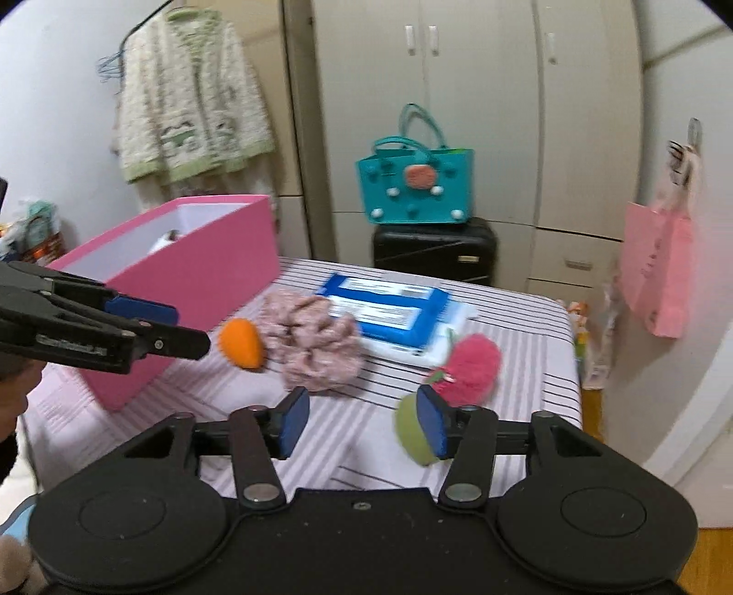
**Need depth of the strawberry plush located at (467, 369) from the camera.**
21.8 centimeters

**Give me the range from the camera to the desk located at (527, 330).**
31.9 centimeters

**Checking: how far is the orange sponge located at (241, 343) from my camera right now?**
28.5 centimeters

